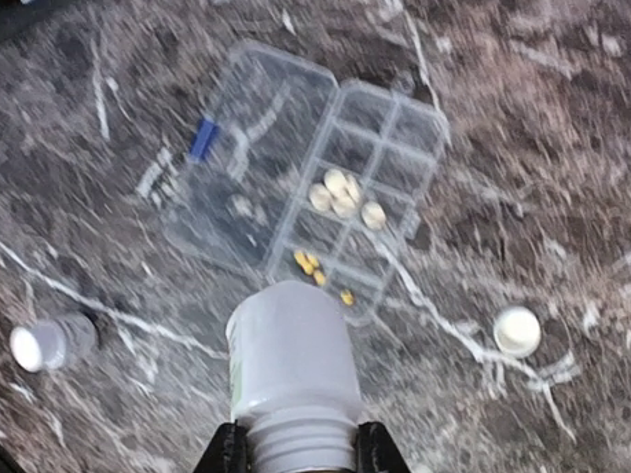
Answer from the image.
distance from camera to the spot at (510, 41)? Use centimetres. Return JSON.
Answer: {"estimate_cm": 25}
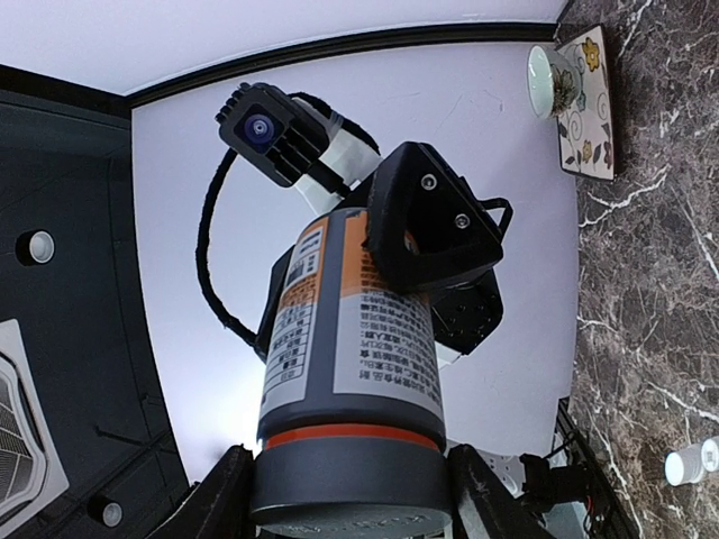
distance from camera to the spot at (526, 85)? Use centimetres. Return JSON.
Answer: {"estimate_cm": 61}
